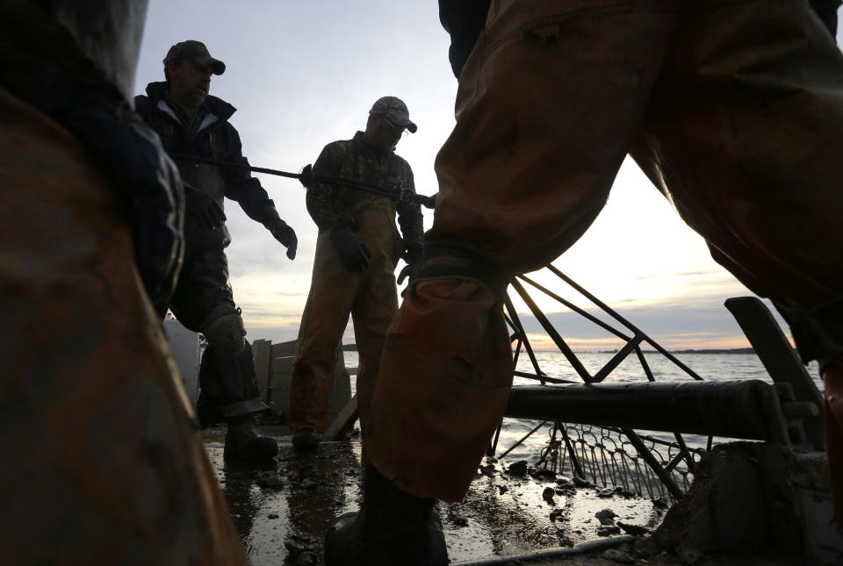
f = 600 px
Prompt: Give the depth of the yellow rain pant near (335, 311) relative to the camera. (in feet) Reply in plain English.
Response: Relative to the camera, the yellow rain pant near (335, 311) sits at a depth of 9.8 ft.

Prompt: Check whether the width of the yellow rain pant near (335, 311) is under 0.7 ft. (yes/no)
Response: No.

Prompt: how wide would u say the fisherman in orange waders near (354, 265) is
(in feet) Reply in plain English.
Response: The span of the fisherman in orange waders near (354, 265) from edge to edge is 1.6 ft.

Prompt: Check whether the width of the metal bar near (657, 406) is under 0.2 ft. (yes/no)
Response: No.

Prompt: What size is the yellow rain pant near (335, 311) along its longest edge? (in feet) Reply in plain English.
Response: Taking its longest dimension, the yellow rain pant near (335, 311) measures about 3.9 ft.

Prompt: Give the depth of the metal bar near (657, 406) relative to the camera. (in feet) Reply in plain English.
Response: The scene depth at the metal bar near (657, 406) is 5.7 ft.

